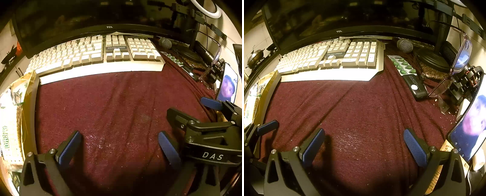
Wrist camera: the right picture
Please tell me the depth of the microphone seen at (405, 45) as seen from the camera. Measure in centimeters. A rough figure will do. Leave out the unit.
22
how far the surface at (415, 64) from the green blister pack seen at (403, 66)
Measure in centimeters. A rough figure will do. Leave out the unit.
3
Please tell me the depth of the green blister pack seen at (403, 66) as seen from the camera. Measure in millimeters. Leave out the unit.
200
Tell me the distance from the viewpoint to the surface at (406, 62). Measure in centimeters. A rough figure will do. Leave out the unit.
20
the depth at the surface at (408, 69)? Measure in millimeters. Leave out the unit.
192
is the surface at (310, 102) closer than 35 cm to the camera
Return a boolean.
true
